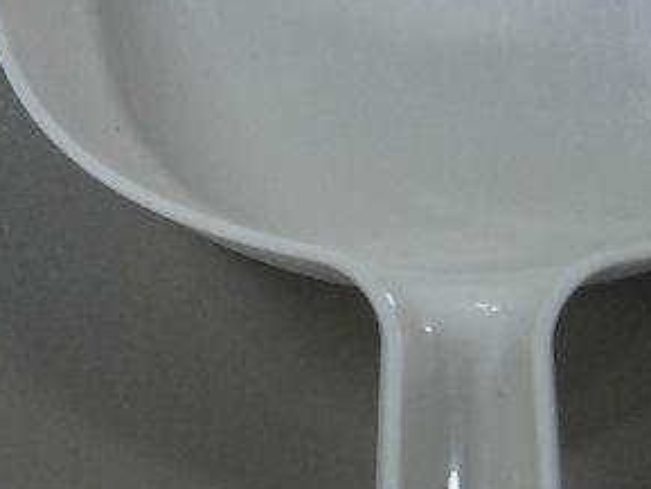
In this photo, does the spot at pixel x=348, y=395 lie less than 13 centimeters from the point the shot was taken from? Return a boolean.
false
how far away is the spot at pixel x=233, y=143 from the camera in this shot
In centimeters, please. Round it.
27 centimeters
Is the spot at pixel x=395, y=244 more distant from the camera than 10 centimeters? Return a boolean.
true
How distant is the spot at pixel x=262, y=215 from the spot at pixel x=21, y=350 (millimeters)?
68 millimeters
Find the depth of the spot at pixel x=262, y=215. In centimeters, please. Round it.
26 centimeters
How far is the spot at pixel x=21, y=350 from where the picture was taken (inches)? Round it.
10 inches
